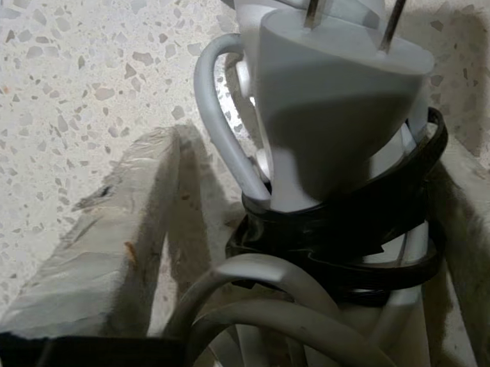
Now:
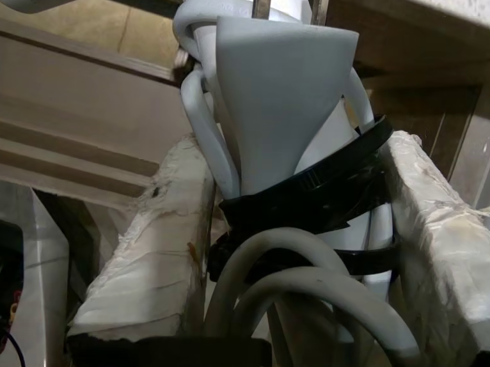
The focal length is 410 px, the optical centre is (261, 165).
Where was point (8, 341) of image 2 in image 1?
out of view
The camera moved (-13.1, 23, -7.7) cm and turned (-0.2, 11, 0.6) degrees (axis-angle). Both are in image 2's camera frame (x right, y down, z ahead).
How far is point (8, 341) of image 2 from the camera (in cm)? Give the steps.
Match in image 1: out of view, so can't triangulate
Depth by eye ≈ 85.4 cm
